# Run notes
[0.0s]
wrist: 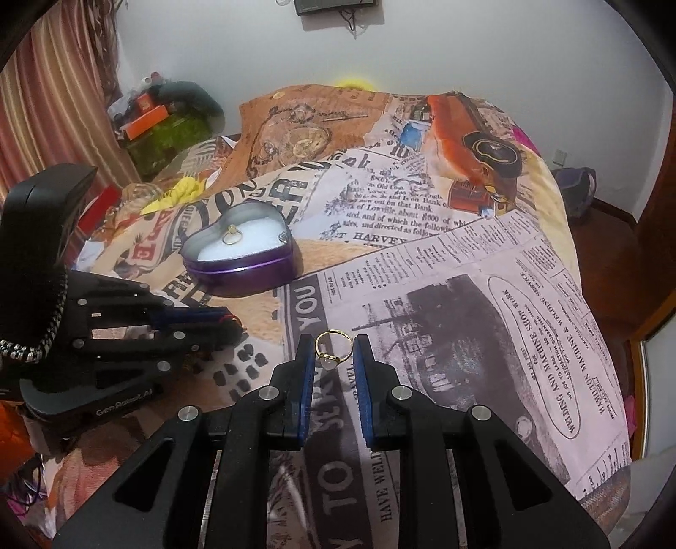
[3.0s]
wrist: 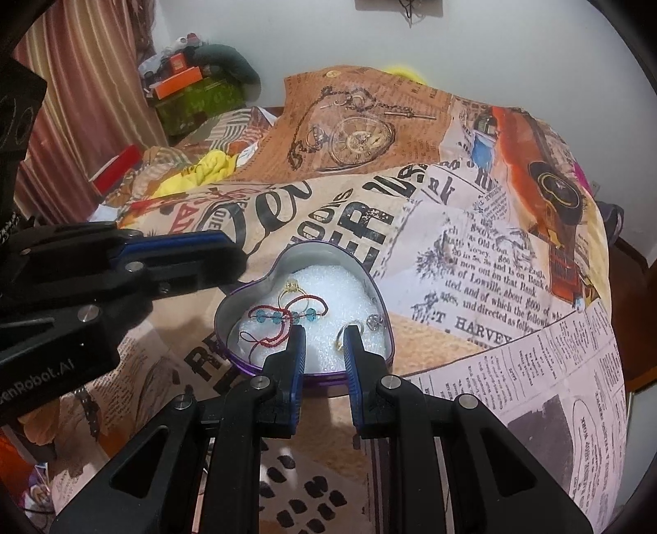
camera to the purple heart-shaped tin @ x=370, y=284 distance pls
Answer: ~152 millimeters
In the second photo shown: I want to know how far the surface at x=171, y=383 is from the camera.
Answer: ~134 millimeters
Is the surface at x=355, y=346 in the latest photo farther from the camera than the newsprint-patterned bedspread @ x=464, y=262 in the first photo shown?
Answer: No
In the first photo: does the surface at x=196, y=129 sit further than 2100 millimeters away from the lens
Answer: No
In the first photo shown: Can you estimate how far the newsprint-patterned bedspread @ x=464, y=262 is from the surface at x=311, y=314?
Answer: ~127 millimeters
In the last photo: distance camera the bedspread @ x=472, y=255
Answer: ~183 millimeters
